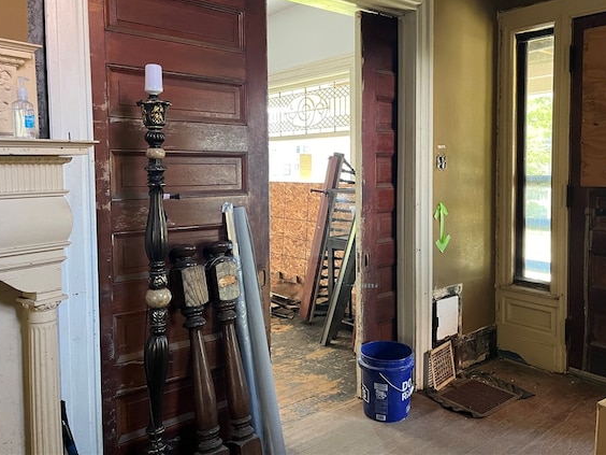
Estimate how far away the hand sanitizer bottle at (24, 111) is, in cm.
151.1
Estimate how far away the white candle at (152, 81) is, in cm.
173.1
